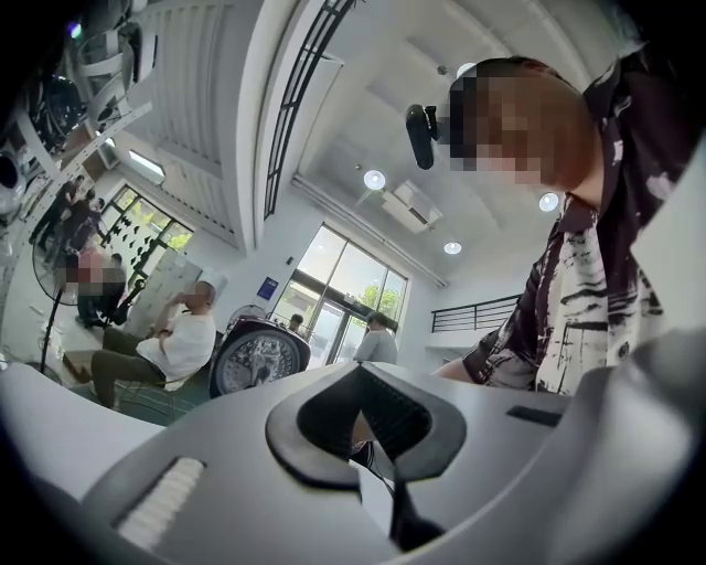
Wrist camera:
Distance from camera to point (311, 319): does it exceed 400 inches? no
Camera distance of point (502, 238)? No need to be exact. 429 centimeters or so.
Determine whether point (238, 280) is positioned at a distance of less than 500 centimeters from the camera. yes
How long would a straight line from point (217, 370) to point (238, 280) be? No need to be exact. My estimate is 357 centimeters.
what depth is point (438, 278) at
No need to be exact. It's 565 centimeters away.
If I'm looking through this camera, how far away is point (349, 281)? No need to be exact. Maybe 474 centimeters.
